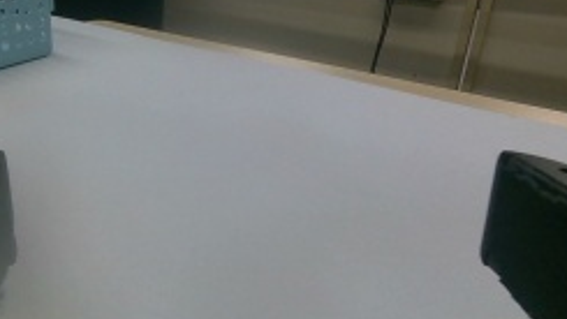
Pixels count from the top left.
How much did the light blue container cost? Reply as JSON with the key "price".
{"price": "can't tell from the photo"}
Could you figure out which of the white tabletop at pixel x=269, y=206 and the surface at x=517, y=95 is farther away?
surface at x=517, y=95
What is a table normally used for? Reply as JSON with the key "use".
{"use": "holding things or working on"}
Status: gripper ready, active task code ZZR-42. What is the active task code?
The active task code is ZZR-42.
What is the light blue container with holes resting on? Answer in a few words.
On the white tabletop
